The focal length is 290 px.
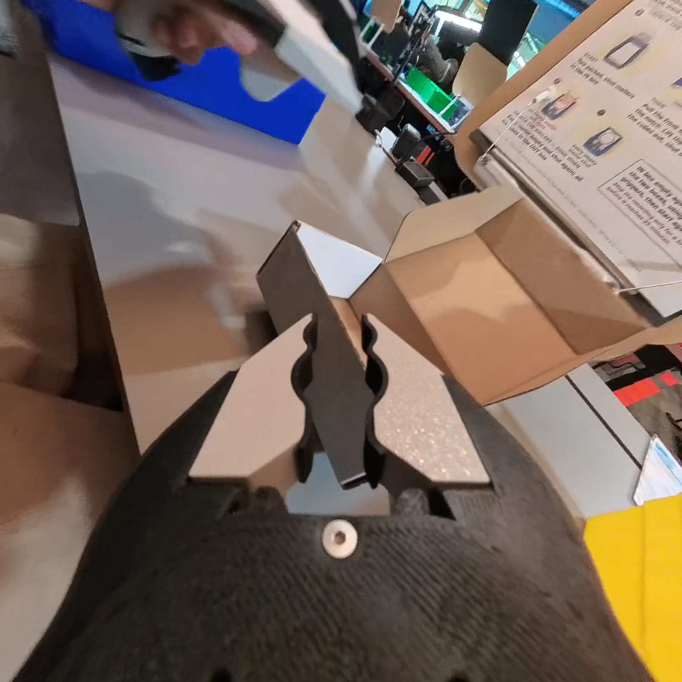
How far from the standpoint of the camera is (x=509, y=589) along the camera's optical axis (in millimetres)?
44

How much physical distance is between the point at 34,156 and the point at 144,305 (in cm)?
70.2

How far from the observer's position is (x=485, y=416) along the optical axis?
0.259ft

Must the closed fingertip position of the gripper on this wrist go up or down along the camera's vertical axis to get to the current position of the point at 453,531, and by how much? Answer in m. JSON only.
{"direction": "down", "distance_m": 0.048}

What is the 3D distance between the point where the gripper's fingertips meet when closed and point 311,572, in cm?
11.9

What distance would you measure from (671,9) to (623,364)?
13.209ft

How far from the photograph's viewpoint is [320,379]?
0.16m

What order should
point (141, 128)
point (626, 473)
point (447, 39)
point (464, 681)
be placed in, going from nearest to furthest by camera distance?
point (464, 681), point (141, 128), point (626, 473), point (447, 39)

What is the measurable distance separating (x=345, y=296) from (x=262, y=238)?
97 mm

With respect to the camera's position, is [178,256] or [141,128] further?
[141,128]

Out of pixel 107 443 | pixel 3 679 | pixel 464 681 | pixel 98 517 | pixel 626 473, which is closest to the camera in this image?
pixel 464 681

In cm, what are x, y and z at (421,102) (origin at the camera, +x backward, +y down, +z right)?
(-192.8, -160.9, 54.0)

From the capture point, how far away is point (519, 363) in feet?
0.72

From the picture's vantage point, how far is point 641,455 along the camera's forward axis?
0.47 meters

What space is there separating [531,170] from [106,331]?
41.8 cm

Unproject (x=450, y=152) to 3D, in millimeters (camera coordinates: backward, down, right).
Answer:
(-1948, -1283, 744)

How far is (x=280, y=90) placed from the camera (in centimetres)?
18.9

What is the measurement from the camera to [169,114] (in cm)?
30.3

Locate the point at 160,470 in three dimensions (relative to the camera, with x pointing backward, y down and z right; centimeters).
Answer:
(-6.4, 2.9, -4.1)

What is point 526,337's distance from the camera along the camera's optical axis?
0.23m

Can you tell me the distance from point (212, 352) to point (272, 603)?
16.1 cm

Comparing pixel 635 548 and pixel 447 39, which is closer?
pixel 635 548

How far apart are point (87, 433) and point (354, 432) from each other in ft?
0.62

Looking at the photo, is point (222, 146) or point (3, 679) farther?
point (222, 146)

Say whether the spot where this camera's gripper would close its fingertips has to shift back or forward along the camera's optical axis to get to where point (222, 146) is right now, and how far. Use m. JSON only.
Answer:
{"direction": "forward", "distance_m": 0.170}

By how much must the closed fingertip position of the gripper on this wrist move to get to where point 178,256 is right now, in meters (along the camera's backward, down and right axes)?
(-0.057, -0.048, -0.120)

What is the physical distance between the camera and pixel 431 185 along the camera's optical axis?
741 mm
